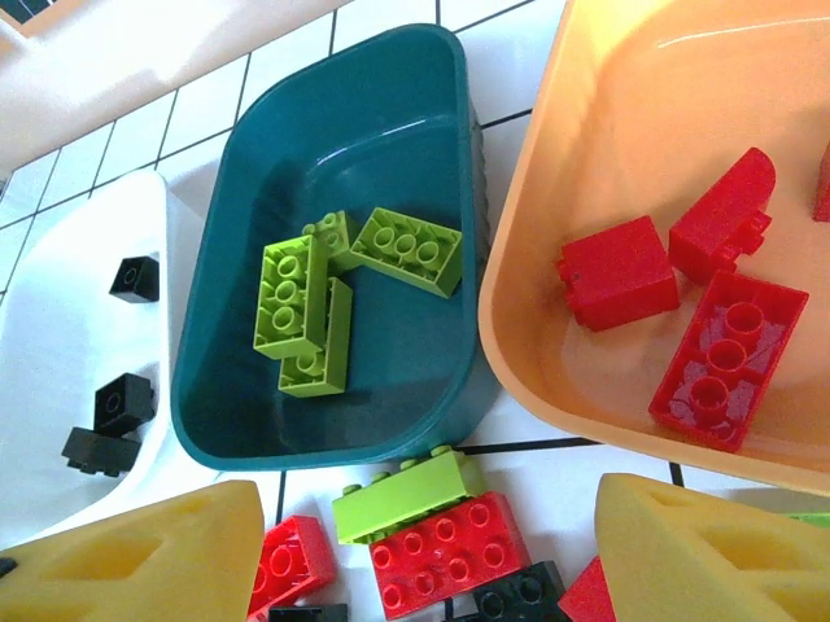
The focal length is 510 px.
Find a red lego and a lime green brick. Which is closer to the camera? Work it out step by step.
Red lego: at (615, 271), depth: about 21.2 cm
Lime green brick: at (416, 252), depth: about 27.4 cm
Compare the depths: 21.2 < 27.4
Answer: red lego
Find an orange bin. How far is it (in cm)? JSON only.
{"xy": [662, 90], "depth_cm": 26.9}
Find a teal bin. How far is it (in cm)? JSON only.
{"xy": [372, 128], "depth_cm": 34.8}
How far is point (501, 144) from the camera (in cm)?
30.9
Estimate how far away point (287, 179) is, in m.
0.36
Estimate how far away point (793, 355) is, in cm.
19.9
